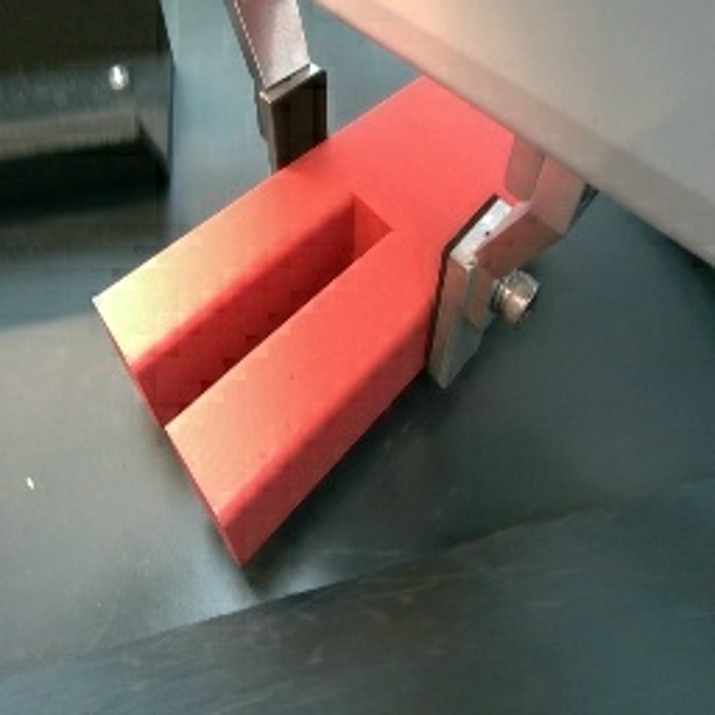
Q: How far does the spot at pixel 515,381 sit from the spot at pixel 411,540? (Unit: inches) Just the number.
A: 2.2
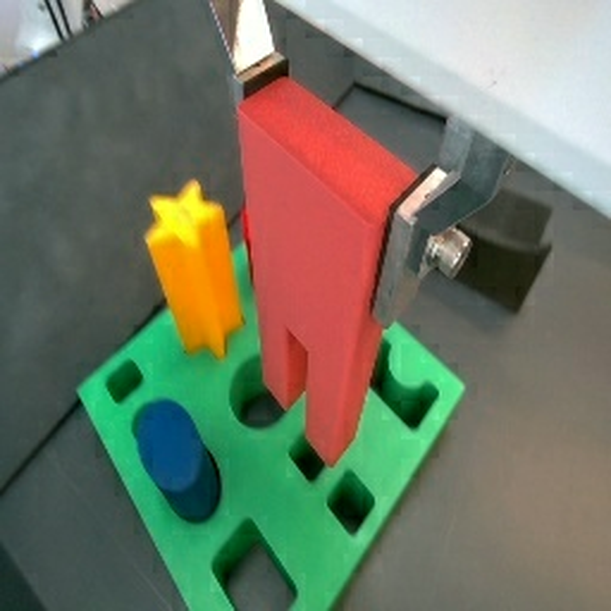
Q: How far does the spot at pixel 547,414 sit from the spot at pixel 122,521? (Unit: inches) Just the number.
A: 15.1
